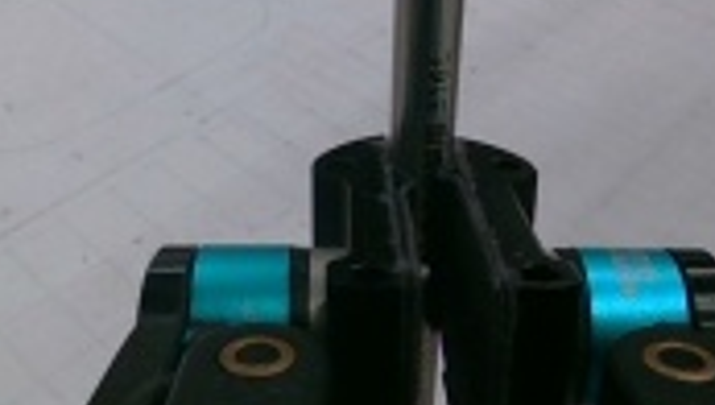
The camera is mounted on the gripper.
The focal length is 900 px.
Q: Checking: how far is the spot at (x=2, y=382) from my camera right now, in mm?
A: roughly 240 mm
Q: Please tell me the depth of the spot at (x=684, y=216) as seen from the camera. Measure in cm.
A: roughly 30.8 cm
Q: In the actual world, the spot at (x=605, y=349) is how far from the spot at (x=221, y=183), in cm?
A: roughly 23.1 cm
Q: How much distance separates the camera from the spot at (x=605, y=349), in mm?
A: roughly 81 mm
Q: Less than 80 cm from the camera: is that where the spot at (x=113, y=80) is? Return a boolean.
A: true
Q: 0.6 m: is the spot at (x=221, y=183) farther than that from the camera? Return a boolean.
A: false
